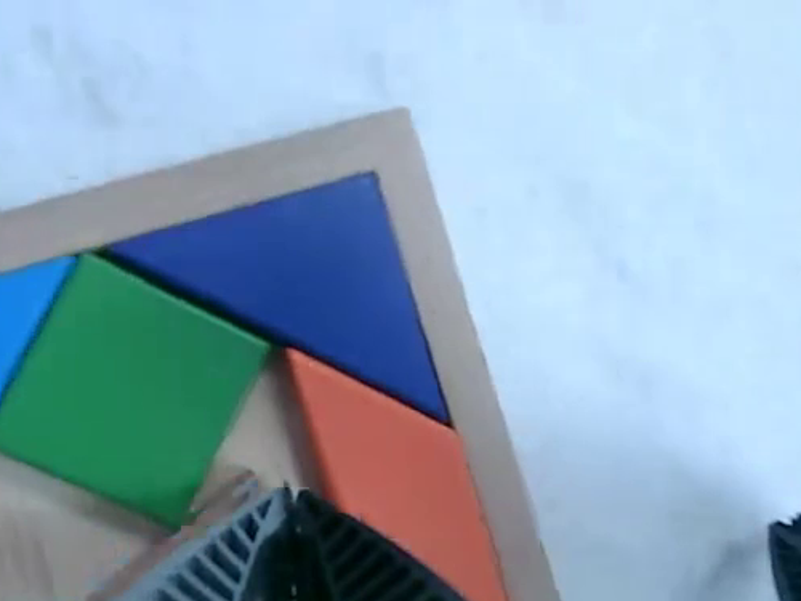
> Is the green square small enough across to fit a 6 centimetres opening? Yes or no?
Yes.
> The green square seen at [127, 385] and the tray seen at [446, 319]: distance?
5.9 centimetres.
